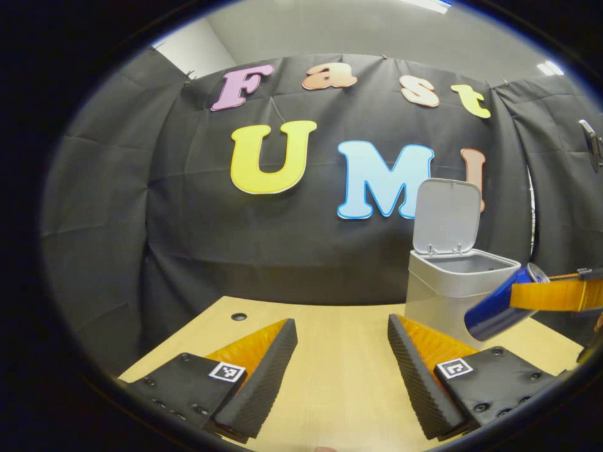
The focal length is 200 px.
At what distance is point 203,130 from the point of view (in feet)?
2.37

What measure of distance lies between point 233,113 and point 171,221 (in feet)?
1.91

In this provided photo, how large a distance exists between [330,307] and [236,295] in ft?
1.21

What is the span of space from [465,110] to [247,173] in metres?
0.99

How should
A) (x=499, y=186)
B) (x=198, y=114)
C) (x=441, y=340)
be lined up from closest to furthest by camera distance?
(x=441, y=340) → (x=499, y=186) → (x=198, y=114)

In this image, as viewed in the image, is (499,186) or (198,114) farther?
(198,114)

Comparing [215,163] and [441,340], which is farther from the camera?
[215,163]

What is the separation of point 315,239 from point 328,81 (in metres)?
0.73

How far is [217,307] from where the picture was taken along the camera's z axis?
668mm

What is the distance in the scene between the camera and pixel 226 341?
0.47 m

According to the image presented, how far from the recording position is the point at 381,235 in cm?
62.3

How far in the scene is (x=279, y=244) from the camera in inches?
26.87

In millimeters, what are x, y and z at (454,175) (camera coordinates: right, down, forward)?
(558, -226, 567)

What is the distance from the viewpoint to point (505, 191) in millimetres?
494

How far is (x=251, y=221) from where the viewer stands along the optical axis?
2.280ft

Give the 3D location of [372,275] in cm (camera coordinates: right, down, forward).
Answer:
(23.8, 19.6, 63.6)

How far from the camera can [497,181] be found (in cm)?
50.1
